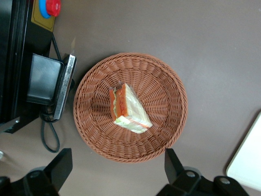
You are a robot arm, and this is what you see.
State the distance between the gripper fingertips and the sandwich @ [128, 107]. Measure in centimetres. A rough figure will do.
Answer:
18
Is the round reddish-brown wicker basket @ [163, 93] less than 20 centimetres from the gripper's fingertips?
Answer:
No.
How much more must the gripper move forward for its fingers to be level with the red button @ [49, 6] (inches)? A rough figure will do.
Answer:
8
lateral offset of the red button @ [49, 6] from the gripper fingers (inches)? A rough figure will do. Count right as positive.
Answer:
-6
